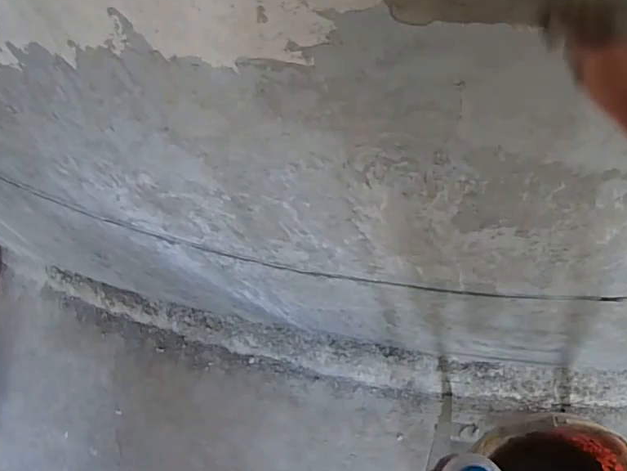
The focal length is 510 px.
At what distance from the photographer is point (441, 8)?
52.2 cm

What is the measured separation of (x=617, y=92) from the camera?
15.44 inches

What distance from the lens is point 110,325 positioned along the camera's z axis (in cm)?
273.9

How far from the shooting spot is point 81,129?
3.560ft

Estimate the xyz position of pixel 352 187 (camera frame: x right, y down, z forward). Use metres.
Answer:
(0.075, -0.092, 0.965)

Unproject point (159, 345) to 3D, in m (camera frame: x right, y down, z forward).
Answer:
(-0.867, 0.589, 2.619)

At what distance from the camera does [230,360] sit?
252.1 cm

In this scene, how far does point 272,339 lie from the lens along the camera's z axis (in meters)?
2.47

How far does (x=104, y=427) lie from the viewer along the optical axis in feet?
7.97

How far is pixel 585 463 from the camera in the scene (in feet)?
2.08

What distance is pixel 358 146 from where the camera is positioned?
2.742 ft
